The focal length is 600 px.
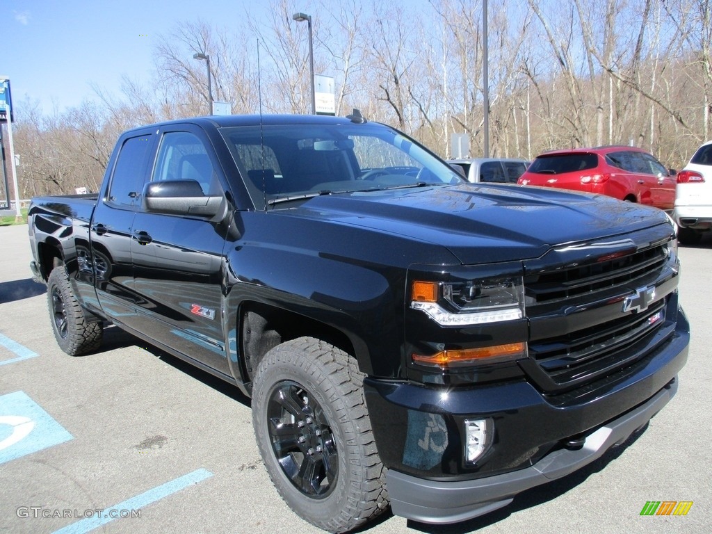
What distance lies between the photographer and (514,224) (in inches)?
94.7

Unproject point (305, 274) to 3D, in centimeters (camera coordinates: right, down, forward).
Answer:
(-21, 3, 252)

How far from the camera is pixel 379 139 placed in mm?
4078

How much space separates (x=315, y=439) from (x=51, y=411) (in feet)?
8.30

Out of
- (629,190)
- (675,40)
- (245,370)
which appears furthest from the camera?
(675,40)

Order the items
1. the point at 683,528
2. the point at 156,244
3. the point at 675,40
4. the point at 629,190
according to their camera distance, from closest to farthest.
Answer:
the point at 683,528 < the point at 156,244 < the point at 629,190 < the point at 675,40

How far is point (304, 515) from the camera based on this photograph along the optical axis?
265 centimetres

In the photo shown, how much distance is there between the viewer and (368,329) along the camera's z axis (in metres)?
2.23

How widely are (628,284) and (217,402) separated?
9.44ft

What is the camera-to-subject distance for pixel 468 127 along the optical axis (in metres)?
33.6

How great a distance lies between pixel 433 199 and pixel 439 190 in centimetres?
35

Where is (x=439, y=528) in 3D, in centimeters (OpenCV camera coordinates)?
(37, 115, 265)

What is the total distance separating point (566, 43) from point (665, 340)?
2711 cm

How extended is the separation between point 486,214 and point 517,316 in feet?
2.07

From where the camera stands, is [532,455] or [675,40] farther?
[675,40]

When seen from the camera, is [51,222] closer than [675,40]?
Yes

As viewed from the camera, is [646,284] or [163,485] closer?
[646,284]

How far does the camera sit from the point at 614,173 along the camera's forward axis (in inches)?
432

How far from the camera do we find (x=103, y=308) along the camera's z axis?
4.64m

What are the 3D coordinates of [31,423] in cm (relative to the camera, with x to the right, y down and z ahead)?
(-217, 104, 402)

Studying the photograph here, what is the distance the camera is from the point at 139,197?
4.12 m

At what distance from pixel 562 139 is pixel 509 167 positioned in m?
27.4

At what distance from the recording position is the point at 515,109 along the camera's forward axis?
40.8 meters
